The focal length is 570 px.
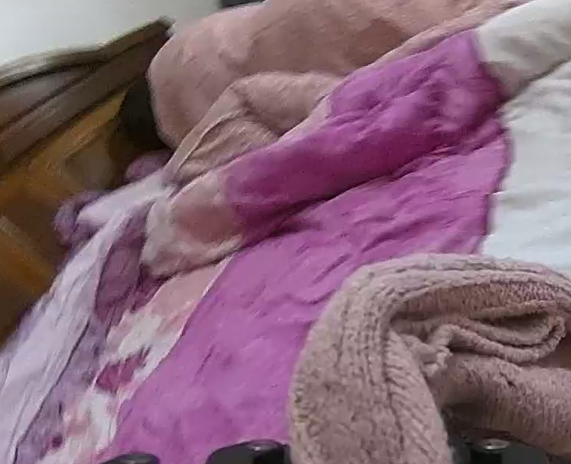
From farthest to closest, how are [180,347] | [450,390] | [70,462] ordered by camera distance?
[180,347]
[70,462]
[450,390]

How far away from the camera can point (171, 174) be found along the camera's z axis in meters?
1.122

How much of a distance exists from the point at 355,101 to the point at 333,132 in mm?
125

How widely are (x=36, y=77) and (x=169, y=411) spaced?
1.416 meters

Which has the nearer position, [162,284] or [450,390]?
[450,390]

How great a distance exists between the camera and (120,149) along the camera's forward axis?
5.560ft

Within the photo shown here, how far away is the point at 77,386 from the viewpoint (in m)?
0.769

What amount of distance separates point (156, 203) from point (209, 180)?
167 millimetres

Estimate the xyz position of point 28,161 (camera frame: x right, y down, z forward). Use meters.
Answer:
(-0.719, -0.204, 1.488)

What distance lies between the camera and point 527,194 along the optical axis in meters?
0.484

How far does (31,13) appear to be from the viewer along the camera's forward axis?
1.704 metres

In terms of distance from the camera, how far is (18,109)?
5.037ft

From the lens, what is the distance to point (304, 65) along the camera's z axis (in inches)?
44.66

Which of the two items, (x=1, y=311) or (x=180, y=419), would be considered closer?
(x=180, y=419)

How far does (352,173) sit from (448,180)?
134 millimetres

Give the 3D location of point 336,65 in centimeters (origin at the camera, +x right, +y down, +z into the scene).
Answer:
(9.4, -32.9, 110.4)

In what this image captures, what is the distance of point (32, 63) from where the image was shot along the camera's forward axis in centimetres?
160.1

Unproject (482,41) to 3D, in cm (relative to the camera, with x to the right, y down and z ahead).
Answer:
(22.1, -22.6, 61.9)

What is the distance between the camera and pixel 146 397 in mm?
624

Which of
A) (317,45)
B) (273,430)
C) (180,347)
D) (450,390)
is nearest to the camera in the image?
(450,390)

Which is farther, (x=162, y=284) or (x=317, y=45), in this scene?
(x=317, y=45)

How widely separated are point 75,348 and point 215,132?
0.451 m

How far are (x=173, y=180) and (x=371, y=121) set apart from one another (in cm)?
52.0
